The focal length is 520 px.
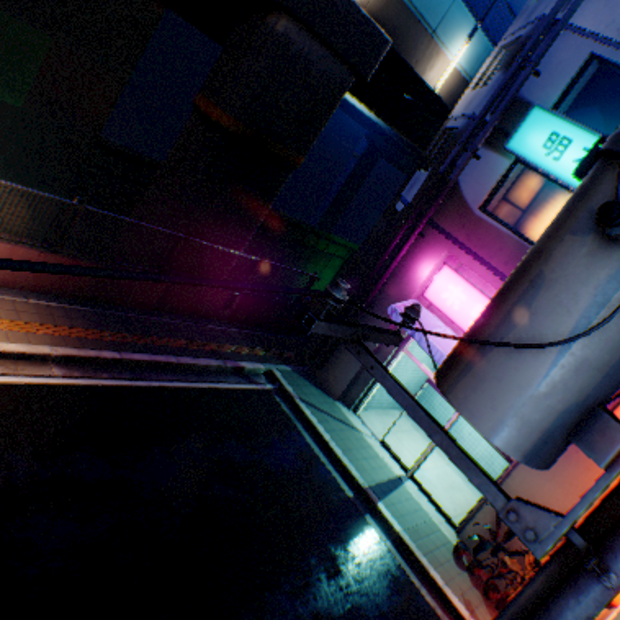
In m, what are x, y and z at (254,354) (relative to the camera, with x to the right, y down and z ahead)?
(-1.45, 1.21, 15.05)

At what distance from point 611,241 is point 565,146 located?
1136 cm

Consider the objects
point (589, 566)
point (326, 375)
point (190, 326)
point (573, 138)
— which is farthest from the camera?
point (326, 375)

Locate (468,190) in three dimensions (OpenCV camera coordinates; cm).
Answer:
(430, -321, 1348)

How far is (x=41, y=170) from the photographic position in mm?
23746

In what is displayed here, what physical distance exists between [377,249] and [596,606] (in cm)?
1345

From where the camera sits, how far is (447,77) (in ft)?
58.0

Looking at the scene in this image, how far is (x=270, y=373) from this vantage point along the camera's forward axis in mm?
14847

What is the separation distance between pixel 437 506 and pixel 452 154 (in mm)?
9239

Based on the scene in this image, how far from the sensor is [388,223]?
17784 mm

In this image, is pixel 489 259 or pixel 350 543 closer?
pixel 350 543

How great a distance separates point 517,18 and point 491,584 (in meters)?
16.2

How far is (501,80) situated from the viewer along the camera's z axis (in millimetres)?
12909

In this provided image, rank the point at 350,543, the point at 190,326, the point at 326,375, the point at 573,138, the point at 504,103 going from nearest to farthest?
the point at 350,543 → the point at 573,138 → the point at 504,103 → the point at 190,326 → the point at 326,375

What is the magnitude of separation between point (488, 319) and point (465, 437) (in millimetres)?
14540

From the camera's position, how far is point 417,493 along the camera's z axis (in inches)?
532

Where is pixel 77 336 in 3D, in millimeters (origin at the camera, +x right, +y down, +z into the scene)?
(-4636, 505, 11410)

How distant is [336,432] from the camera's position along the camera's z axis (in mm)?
13846

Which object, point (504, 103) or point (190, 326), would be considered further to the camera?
point (190, 326)

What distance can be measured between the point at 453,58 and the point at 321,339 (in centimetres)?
1074

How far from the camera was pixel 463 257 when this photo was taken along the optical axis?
1332cm

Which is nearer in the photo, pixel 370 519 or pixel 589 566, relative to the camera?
pixel 589 566

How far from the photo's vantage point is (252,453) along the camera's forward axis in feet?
38.0
